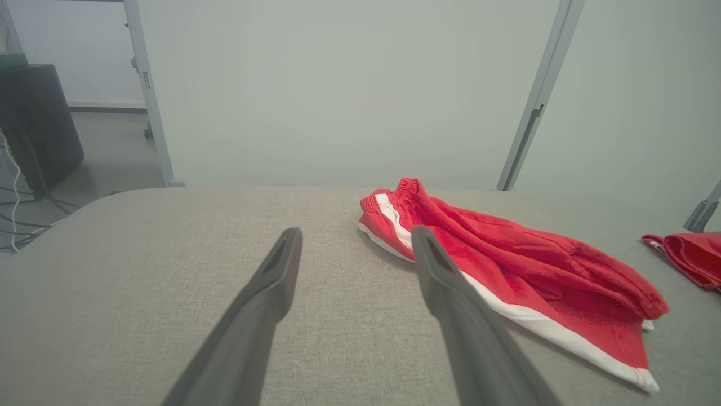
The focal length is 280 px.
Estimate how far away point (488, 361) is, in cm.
6.1
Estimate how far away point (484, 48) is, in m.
0.680
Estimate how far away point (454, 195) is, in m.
0.483
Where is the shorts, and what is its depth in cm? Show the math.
Pixel: (507, 265)
Endpoints: (377, 190), (642, 332)
Apparent size = √((642 - 377)² + (332 - 190)²) = 301 px
Real size ≈ 29.5 cm
Distance = focal length × real size / apparent size = 280 × 29.5 / 301 = 27.4 cm
